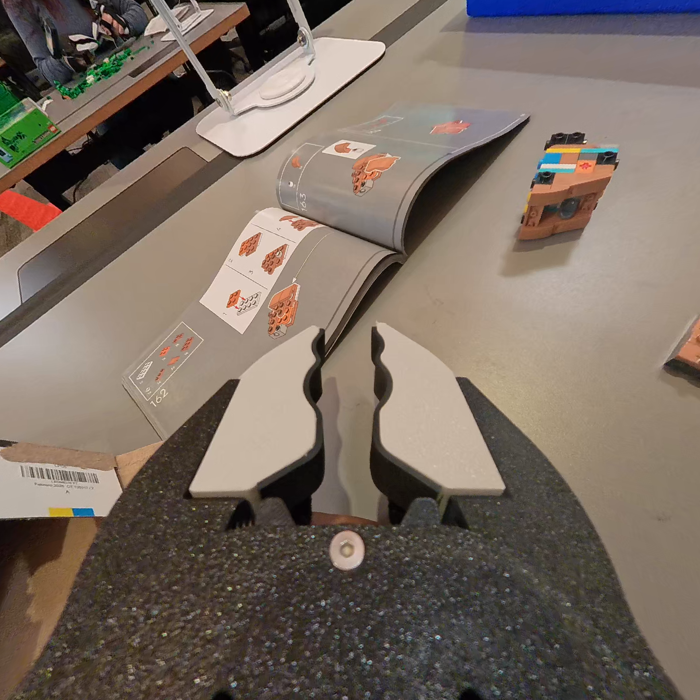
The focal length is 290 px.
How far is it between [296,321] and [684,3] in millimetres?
386

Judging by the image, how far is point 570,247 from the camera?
170mm

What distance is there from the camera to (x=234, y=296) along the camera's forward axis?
218 mm

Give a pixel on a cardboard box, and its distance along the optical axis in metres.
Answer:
(53, 493), 0.141 metres

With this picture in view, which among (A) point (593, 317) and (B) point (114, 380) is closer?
(A) point (593, 317)

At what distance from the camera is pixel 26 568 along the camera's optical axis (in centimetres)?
17.1

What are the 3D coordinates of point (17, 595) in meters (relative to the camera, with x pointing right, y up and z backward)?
(-0.187, -0.138, -0.165)

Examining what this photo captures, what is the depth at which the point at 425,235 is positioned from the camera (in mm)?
205

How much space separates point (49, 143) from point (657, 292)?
1.673 meters

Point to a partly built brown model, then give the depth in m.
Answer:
(564, 189), 0.148 m

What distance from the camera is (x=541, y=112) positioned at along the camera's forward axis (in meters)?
0.227

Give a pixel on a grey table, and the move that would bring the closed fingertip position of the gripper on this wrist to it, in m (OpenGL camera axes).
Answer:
(530, 416), offset (0.085, -0.041, 0.007)

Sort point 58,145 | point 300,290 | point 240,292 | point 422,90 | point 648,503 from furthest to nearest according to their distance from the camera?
point 58,145
point 422,90
point 240,292
point 300,290
point 648,503

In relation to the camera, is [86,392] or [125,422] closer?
[125,422]

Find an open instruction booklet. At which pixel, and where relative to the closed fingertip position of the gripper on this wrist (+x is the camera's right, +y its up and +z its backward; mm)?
(341, 227), offset (-6, 80, -70)

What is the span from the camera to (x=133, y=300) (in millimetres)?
264

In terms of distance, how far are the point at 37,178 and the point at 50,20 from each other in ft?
2.430

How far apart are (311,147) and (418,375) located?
0.216 m

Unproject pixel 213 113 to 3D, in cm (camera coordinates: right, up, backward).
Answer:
(-18.4, 32.0, -39.7)

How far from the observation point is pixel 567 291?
0.159 m

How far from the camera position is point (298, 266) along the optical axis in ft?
0.651
